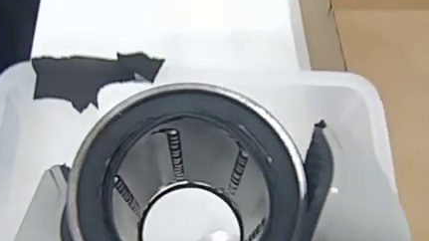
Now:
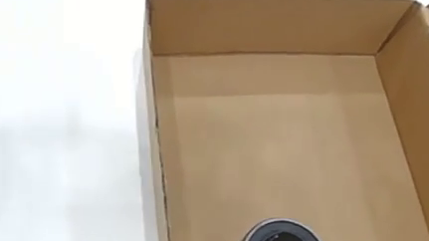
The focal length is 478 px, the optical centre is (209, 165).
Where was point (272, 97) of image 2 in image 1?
[417, 12]
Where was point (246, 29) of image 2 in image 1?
out of view
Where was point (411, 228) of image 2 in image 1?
out of view
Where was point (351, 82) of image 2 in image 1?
out of view
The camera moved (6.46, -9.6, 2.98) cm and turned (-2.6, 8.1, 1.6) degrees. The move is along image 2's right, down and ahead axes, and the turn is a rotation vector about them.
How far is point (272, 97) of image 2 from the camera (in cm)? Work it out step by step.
Same point in image 1: (417, 12)
Lens distortion: too large to triangulate
Estimated depth ≈ 37.8 cm
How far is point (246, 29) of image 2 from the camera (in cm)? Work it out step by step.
Same point in image 1: out of view, so can't triangulate
Estimated depth ≈ 36.4 cm
